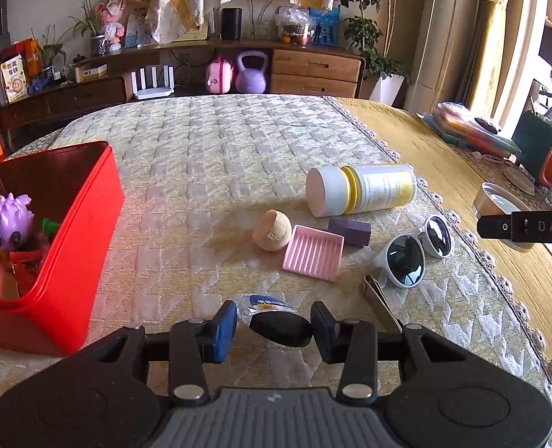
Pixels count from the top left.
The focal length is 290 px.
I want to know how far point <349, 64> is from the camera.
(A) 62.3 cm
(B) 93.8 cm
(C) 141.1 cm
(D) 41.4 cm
(C)
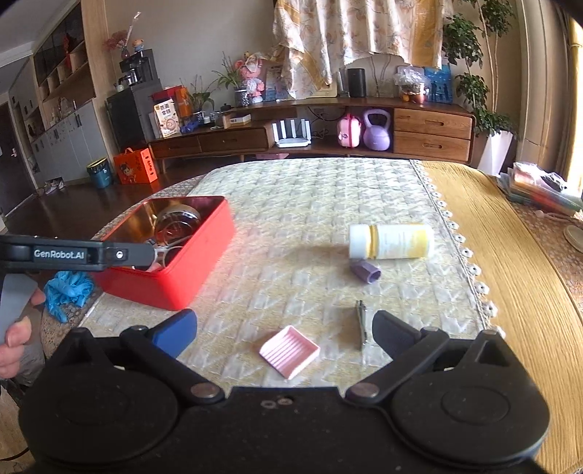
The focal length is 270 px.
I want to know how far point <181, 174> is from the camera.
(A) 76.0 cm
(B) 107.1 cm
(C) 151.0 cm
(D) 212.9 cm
(D)
